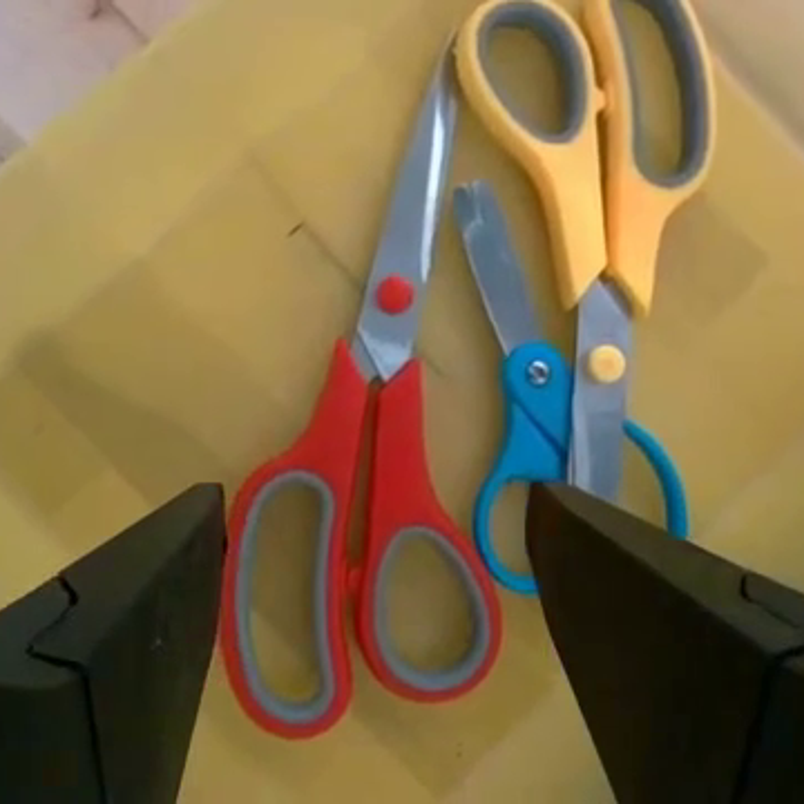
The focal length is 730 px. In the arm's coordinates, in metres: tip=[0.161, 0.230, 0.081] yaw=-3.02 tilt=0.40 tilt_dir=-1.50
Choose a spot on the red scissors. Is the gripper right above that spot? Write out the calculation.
Red scissors: pixel (316, 465)
Where the gripper would land: (357, 478)
Gap right in the image ≈ -0.011 m
Gap up in the image ≈ 0.003 m
Image right, in the arm's axes = (cos(yaw), sin(yaw)) = (cos(-3.02), sin(-3.02)) = (-0.993, -0.121)
Image up, in the arm's axes = (-sin(yaw), cos(yaw)) = (0.121, -0.993)
Move = gap right × image right + gap up × image up = -0.011 × (-0.993, -0.121) + 0.003 × (0.121, -0.993) = (0.011, -0.002) m
Target = tip + move = (0.161, 0.230) + (0.011, -0.002) = (0.172, 0.228) m
Distance to move = √(0.011² + (-0.002)²) = 0.011 m
Lined up (within 0.02 m)? 0.011 < 0.02, so yes
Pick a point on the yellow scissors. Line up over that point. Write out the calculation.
Yellow scissors: pixel (608, 197)
Where the gripper would land: (357, 478)
Gap right in the image ≈ 0.071 m
Gap up in the image ≈ 0.077 m
Image right, in the arm's axes = (cos(yaw), sin(yaw)) = (cos(-3.02), sin(-3.02)) = (-0.993, -0.121)
Image up, in the arm's axes = (-sin(yaw), cos(yaw)) = (0.121, -0.993)
Move = gap right × image right + gap up × image up = 0.071 × (-0.993, -0.121) + 0.077 × (0.121, -0.993) = (-0.061, -0.085) m
Target = tip + move = (0.161, 0.230) + (-0.061, -0.085) = (0.100, 0.145) m
Distance to move = √((-0.061)² + (-0.085)²) = 0.105 m
Lined up already (within 0.02 m)? 0.105 ≥ 0.02, so no
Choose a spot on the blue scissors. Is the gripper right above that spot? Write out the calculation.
Blue scissors: pixel (534, 456)
Where the gripper would land: (357, 478)
Gap right in the image ≈ 0.048 m
Gap up in the image ≈ 0.005 m
Image right, in the arm's axes = (cos(yaw), sin(yaw)) = (cos(-3.02), sin(-3.02)) = (-0.993, -0.121)
Image up, in the arm's axes = (-sin(yaw), cos(yaw)) = (0.121, -0.993)
Move = gap right × image right + gap up × image up = 0.048 × (-0.993, -0.121) + 0.005 × (0.121, -0.993) = (-0.047, -0.011) m
Target = tip + move = (0.161, 0.230) + (-0.047, -0.011) = (0.114, 0.219) m
Distance to move = √((-0.047)² + (-0.011)²) = 0.048 m
Lined up (within 0.02 m)? 0.048 ≥ 0.02, so no
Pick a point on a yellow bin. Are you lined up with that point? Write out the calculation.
Yellow bin: pixel (63, 367)
Where the gripper would land: (357, 478)
Gap right in the image ≈ -0.079 m
Gap up in the image ≈ 0.030 m
Image right, in the arm's axes = (cos(yaw), sin(yaw)) = (cos(-3.02), sin(-3.02)) = (-0.993, -0.121)
Image up, in the arm's axes = (-sin(yaw), cos(yaw)) = (0.121, -0.993)
Move = gap right × image right + gap up × image up = -0.079 × (-0.993, -0.121) + 0.030 × (0.121, -0.993) = (0.082, -0.020) m
Target = tip + move = (0.161, 0.230) + (0.082, -0.020) = (0.243, 0.210) m
Distance to move = √(0.082² + (-0.020)²) = 0.084 m
Lined up (within 0.02 m)? 0.084 ≥ 0.02, so no
